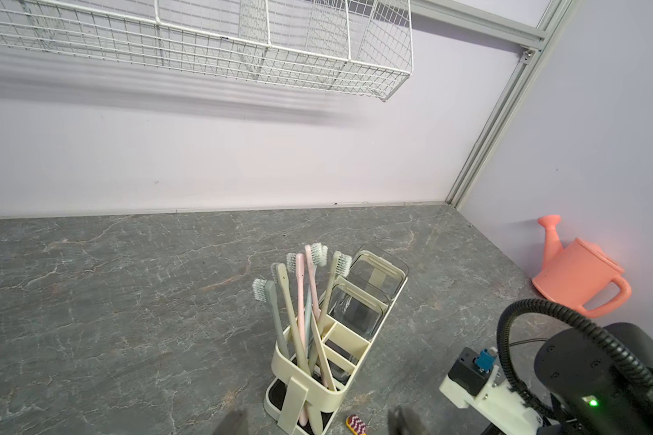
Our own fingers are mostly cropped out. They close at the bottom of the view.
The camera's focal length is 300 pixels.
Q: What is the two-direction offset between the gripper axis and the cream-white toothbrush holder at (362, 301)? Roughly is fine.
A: Move the gripper 6 centimeters right and 14 centimeters down.
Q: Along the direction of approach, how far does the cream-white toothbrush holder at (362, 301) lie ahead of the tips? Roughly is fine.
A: 27 centimeters more.
